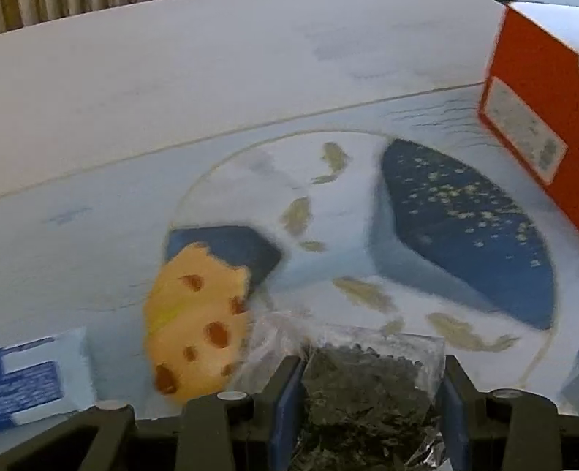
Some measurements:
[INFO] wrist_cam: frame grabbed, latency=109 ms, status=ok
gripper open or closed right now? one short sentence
It's closed around an item between its fingers.
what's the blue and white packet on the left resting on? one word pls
Table
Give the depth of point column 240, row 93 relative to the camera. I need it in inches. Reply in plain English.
The camera is 18.2in from point column 240, row 93.
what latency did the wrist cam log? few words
109 ms latency
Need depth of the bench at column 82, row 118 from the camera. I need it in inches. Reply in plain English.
Roughly 16.9in from the viewpoint.
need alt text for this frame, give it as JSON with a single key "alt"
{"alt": "Robot gripper with a dark item in clear plastic, near a blue, white and gold patterned round plate and a yellow item with brown spots"}
